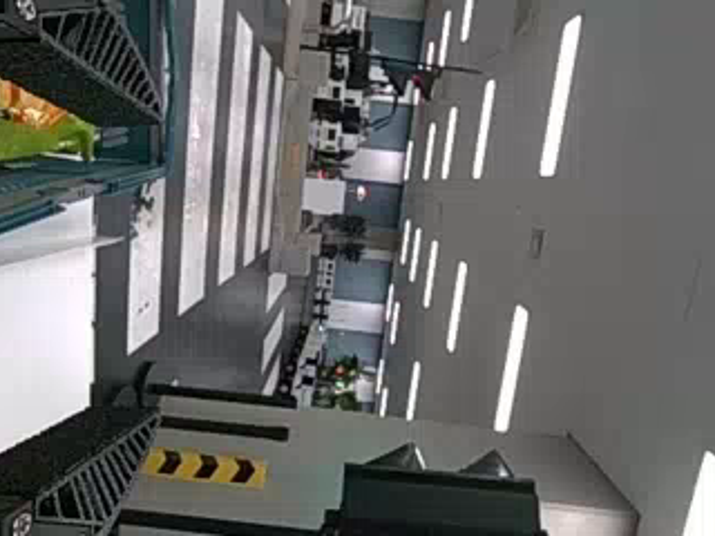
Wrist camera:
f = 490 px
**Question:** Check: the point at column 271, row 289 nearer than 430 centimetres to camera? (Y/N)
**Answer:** N

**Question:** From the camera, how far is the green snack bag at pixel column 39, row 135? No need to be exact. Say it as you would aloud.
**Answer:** thirty-six centimetres

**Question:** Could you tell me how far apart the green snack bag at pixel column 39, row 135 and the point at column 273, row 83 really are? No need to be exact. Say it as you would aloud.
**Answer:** five hundred fifty-nine centimetres

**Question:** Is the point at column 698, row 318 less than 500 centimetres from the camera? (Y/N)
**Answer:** Y

